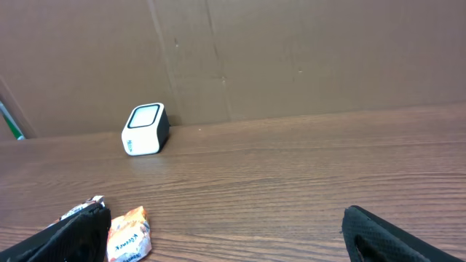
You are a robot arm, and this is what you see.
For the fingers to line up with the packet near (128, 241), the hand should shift 13.0 cm to the left.
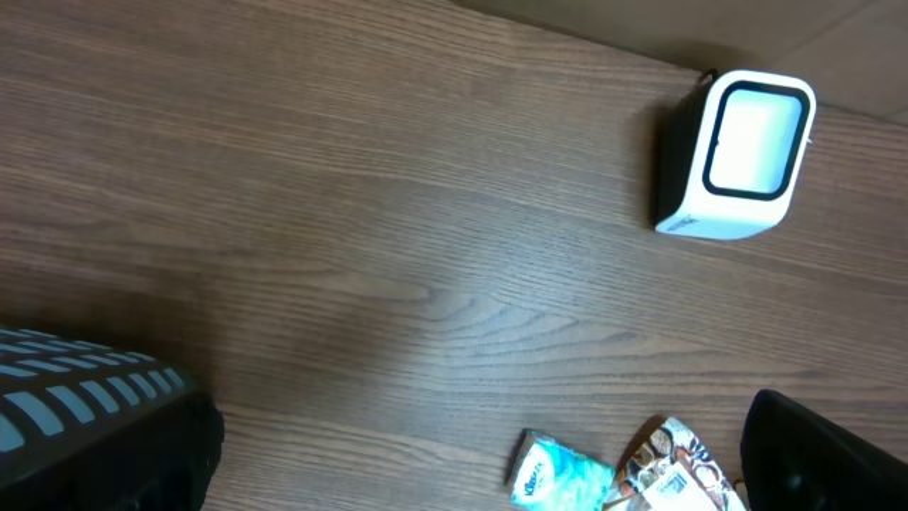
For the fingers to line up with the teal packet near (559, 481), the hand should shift 8.1 cm to the right.
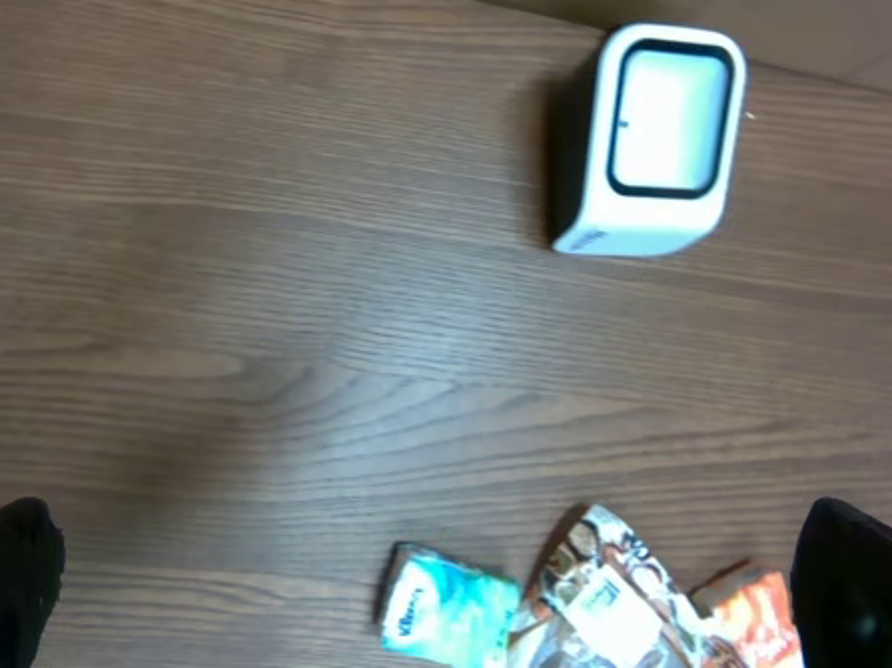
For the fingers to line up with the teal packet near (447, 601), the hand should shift 3.3 cm to the right.
